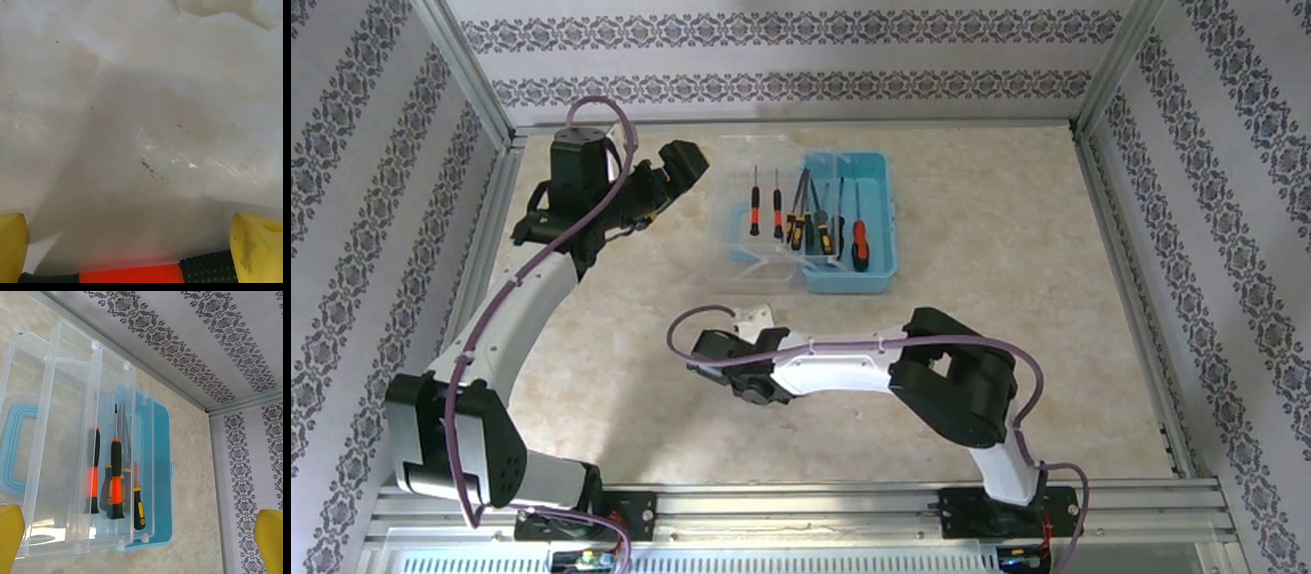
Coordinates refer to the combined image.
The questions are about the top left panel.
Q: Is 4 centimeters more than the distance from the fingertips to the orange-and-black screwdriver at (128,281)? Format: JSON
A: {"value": true}
